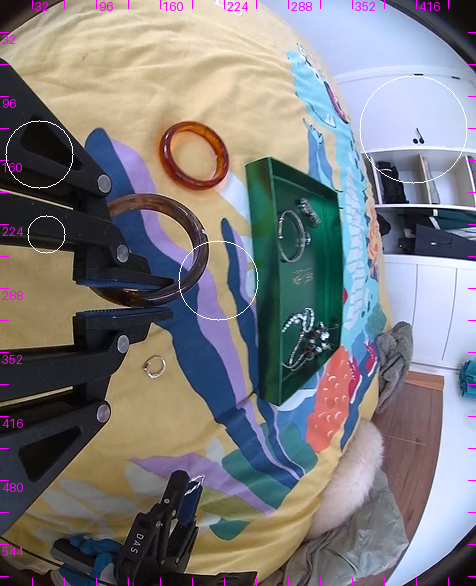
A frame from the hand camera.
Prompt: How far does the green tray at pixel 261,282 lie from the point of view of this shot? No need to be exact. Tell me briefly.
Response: 246 millimetres.

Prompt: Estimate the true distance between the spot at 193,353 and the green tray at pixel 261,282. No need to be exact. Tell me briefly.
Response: About 105 millimetres apart.

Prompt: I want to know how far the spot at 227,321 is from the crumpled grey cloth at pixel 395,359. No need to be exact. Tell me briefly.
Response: Somewhere around 749 millimetres.

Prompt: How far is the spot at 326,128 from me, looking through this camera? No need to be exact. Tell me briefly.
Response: About 393 millimetres from the camera.

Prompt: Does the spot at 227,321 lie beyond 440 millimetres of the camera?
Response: Nope.

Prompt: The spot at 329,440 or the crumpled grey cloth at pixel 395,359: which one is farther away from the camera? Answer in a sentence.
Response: It would be the crumpled grey cloth at pixel 395,359.

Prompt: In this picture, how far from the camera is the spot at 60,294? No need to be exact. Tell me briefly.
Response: Somewhere near 122 millimetres.

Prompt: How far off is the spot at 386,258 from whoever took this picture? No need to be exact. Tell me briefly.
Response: Depth: 1164 millimetres.

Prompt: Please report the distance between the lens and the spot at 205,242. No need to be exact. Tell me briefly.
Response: 129 millimetres, roughly.

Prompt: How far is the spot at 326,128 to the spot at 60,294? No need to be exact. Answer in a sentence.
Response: My estimate is 605 millimetres.

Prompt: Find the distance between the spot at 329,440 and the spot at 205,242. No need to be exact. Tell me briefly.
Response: About 464 millimetres, straight-line.

